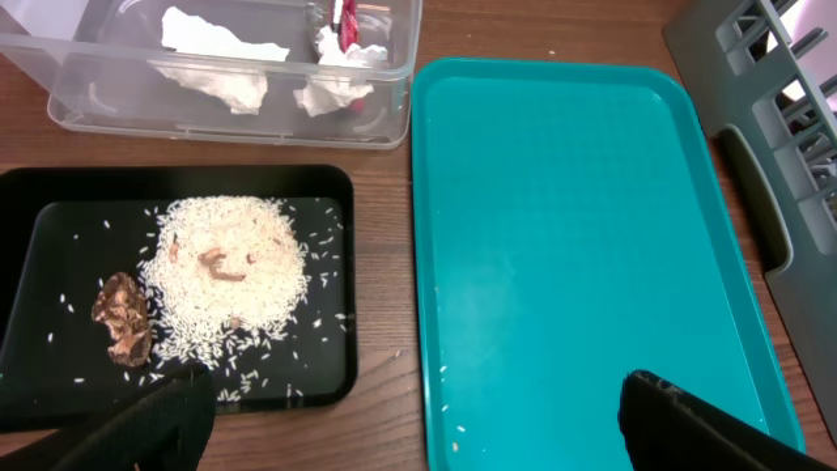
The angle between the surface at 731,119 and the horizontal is 85 degrees.
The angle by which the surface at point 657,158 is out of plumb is 90 degrees.
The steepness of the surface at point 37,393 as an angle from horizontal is 1 degree.
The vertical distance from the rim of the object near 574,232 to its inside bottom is 13mm.
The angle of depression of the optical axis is 68 degrees.
